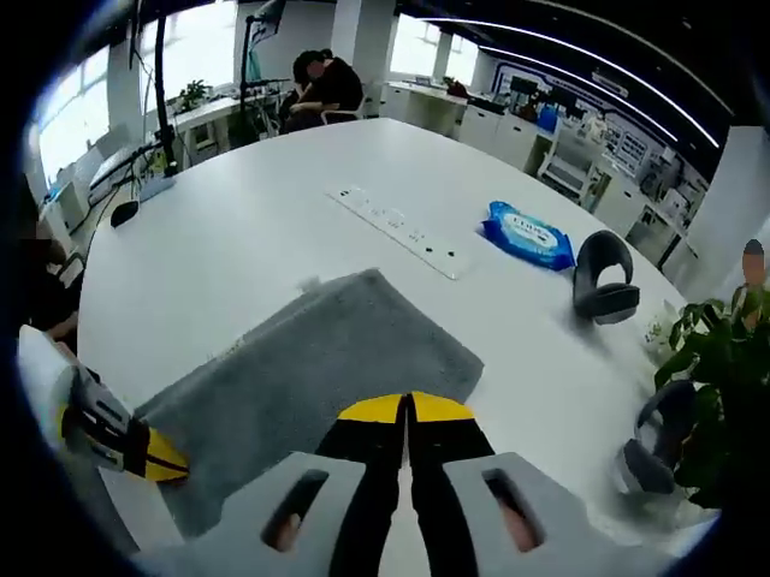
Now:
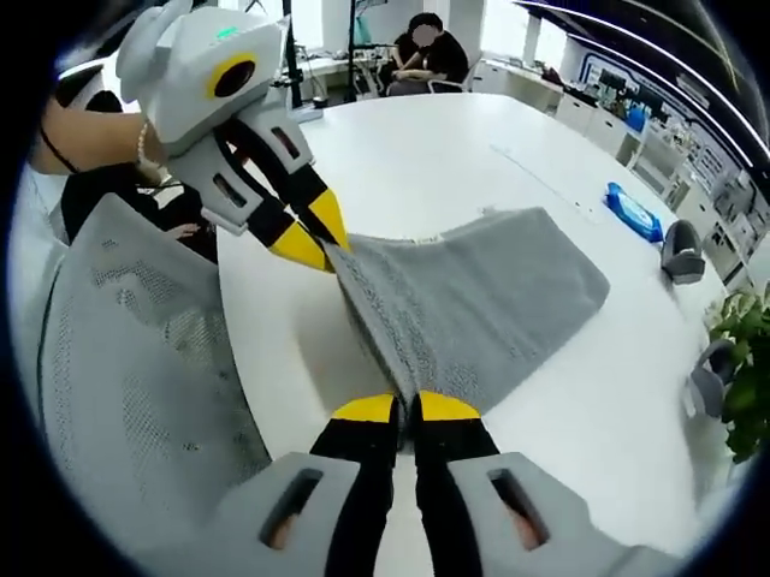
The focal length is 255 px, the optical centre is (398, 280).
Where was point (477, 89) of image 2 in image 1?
[380, 113]
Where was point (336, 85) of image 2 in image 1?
[237, 126]
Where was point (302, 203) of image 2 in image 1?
moved
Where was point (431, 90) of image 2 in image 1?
[324, 122]
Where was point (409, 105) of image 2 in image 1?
[261, 153]
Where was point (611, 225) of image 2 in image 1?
[490, 264]
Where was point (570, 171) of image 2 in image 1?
[437, 199]
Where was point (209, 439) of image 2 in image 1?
out of view
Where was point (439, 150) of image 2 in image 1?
[257, 215]
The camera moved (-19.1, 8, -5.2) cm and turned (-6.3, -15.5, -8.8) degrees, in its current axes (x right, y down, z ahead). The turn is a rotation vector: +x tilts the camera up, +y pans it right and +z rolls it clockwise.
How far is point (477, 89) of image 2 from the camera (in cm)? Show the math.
In image 1: (380, 113)
Lens distortion: too large to triangulate
Estimated depth: about 254.8 cm
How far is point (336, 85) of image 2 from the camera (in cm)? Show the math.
In image 1: (237, 126)
Lens distortion: too large to triangulate
Estimated depth: about 215.8 cm
